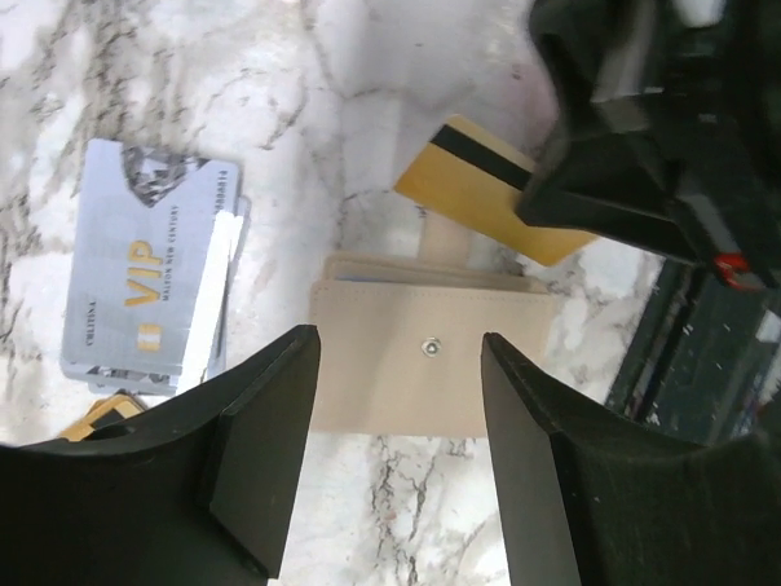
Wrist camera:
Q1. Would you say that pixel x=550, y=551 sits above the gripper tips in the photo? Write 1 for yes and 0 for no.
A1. 0

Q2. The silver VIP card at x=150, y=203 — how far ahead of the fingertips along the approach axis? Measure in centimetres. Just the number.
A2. 6.6

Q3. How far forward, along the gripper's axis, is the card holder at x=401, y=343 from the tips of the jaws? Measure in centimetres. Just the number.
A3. 3.4

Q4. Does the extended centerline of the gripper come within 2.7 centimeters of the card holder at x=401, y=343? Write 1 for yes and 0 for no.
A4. 0

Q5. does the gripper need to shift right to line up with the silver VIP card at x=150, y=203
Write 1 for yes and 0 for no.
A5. 0

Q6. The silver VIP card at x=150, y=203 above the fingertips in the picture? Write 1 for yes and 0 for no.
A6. 1

